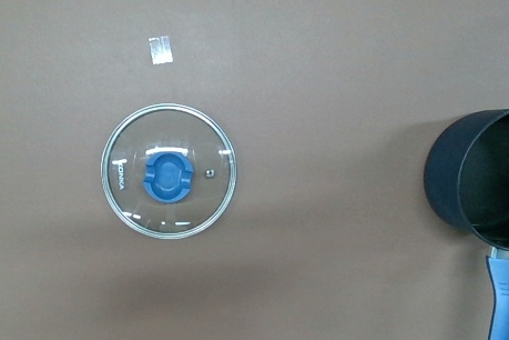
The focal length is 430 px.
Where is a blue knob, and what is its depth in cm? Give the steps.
Pixel: (168, 169)
Edge pixels: (164, 202), (171, 153)
Size in pixels = sqrt((171 - 164)**2 + (202 - 153)**2) = 49 px
Physical size ~ 5.8 cm
Distance = focal length * physical size / size in pixels = 430 * 5.8 / 49 = 50.9 cm
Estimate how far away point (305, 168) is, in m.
0.553
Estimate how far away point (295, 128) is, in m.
0.543
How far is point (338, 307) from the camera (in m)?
0.591
